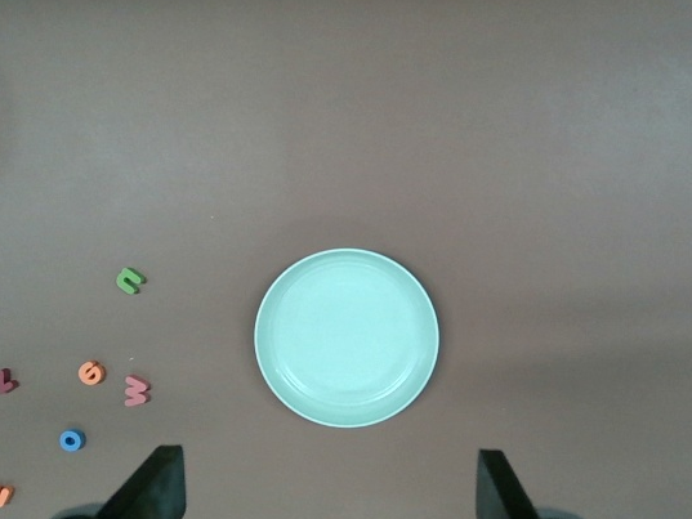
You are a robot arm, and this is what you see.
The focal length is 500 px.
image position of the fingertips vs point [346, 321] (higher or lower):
lower
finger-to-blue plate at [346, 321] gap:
15 inches
